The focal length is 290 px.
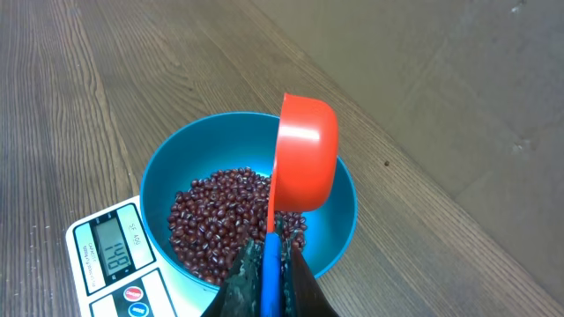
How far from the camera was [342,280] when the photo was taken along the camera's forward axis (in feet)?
0.971

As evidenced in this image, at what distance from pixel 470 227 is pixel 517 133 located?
13.4 cm

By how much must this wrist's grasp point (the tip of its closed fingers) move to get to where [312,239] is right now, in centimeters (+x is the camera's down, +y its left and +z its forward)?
(4.2, -3.1, 17.2)

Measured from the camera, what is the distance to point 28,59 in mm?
427

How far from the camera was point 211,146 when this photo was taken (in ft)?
0.935

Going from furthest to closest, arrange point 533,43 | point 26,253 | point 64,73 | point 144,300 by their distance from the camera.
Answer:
point 64,73, point 533,43, point 26,253, point 144,300

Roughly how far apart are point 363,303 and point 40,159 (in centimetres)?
38.4

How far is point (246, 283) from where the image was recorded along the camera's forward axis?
0.067m

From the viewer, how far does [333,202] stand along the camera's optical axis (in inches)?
10.33

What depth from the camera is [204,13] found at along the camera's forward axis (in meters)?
0.639

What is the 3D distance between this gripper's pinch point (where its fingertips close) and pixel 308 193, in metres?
0.046

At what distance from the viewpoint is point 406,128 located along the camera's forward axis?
1.441 ft

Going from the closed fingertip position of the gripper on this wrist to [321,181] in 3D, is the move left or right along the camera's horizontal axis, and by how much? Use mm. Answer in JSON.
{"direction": "right", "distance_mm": 19}

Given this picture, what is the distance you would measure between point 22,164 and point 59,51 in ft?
0.776

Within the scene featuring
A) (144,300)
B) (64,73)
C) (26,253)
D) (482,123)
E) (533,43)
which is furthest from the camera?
(64,73)

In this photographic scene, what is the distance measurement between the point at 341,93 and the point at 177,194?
36.9 centimetres

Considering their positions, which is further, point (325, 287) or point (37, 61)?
point (37, 61)

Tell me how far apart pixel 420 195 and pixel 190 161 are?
311 millimetres

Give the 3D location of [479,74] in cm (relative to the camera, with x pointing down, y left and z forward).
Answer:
(-9.7, -23.6, 33.4)

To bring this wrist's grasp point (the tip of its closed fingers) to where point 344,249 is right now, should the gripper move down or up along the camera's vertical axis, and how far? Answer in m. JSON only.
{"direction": "down", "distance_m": 0.030}

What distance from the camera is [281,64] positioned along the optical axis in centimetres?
55.6

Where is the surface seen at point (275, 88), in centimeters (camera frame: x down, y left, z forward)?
(-11.9, 0.8, 49.8)

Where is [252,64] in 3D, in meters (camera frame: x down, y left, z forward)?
(-0.173, 0.051, 0.536)

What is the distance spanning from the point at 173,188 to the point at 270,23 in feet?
1.787

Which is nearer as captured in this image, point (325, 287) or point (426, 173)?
point (325, 287)

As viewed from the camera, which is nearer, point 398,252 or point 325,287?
point 325,287

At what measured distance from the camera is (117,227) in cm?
26.9
